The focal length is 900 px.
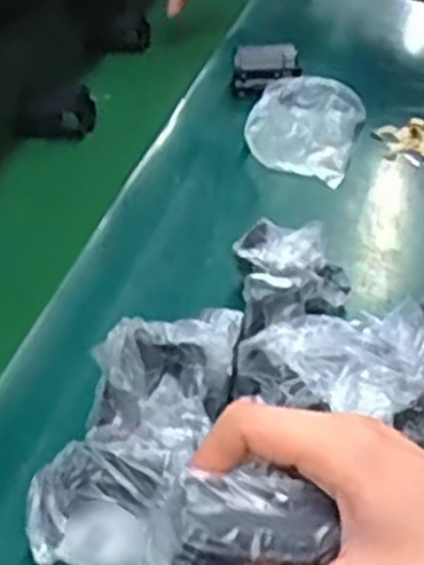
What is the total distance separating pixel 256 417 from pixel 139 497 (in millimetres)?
145

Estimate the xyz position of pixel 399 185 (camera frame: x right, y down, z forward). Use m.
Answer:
(0.161, -0.083, 0.769)

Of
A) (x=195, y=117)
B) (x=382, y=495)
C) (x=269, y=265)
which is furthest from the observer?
(x=195, y=117)

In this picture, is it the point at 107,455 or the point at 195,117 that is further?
the point at 195,117

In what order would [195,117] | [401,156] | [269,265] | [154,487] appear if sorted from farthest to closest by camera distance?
[195,117]
[401,156]
[269,265]
[154,487]

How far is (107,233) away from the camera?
683 millimetres

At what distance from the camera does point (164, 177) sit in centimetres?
77.1

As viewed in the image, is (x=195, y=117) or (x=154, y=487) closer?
(x=154, y=487)

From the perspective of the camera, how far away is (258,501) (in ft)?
1.081

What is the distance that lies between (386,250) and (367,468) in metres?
0.397

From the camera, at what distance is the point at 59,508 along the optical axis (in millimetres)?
442

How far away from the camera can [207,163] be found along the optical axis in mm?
796

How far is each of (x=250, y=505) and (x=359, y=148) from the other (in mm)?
545

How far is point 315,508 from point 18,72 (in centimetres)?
138.7

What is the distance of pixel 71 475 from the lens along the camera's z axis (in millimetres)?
462

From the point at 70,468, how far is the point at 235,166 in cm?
41.4

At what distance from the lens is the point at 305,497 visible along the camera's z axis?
33.5cm

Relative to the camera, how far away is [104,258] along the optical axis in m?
0.656

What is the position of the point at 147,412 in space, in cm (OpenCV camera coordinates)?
(-3.4, 6.9, 48.1)

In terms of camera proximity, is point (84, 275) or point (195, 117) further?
point (195, 117)

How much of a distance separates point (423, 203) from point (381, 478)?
465mm

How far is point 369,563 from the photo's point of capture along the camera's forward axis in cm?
29.9

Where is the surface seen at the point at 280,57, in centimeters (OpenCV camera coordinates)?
(6.9, -22.3, 91.2)
